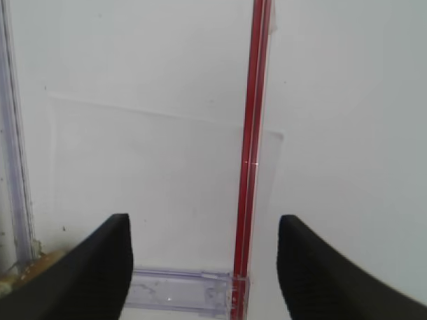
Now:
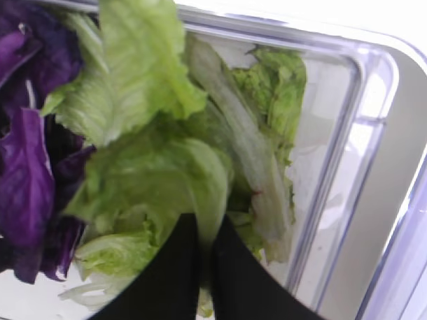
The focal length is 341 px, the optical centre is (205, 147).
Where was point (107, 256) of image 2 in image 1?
out of view
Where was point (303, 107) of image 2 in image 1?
out of view
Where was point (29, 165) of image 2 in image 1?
out of view
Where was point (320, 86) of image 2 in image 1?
out of view
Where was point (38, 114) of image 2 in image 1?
out of view
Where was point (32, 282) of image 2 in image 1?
out of view
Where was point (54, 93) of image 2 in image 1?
out of view
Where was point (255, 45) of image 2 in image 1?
out of view
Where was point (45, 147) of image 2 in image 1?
out of view
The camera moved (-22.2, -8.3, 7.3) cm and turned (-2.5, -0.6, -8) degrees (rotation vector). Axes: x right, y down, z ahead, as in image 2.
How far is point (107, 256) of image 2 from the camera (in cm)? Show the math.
Same point in image 1: out of view, so can't triangulate
Depth by eye ≈ 14.9 cm
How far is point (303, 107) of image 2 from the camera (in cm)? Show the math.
Same point in image 1: out of view, so can't triangulate
Depth by eye ≈ 13.8 cm
